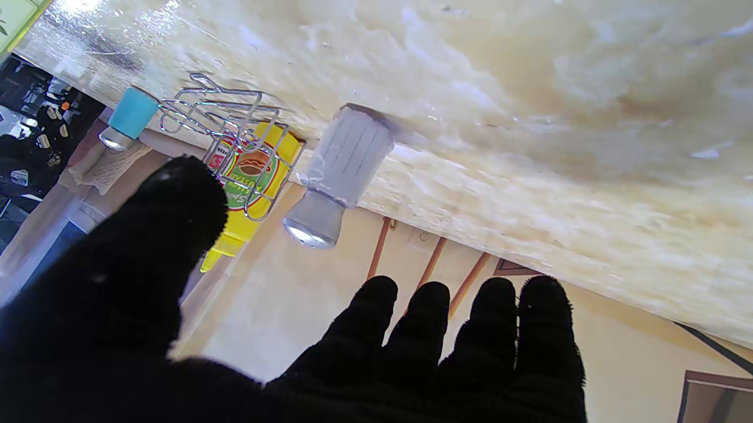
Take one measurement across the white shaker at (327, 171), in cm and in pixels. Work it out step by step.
Real size: about 3.9 cm
Opposite edges: (309, 160), (362, 192)
Apparent size = sqrt((362 - 309)^2 + (192 - 160)^2) = 62 px
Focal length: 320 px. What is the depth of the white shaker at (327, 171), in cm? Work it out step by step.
Distance = focal length * real size / apparent size = 320 * 3.9 / 62 = 20.1 cm
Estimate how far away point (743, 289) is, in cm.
20.1
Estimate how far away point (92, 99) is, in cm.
93.7
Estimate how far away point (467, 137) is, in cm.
18.2
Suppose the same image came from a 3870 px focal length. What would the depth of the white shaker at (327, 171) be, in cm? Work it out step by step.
Distance = focal length * real size / apparent size = 3870 * 3.9 / 62 = 243.4 cm
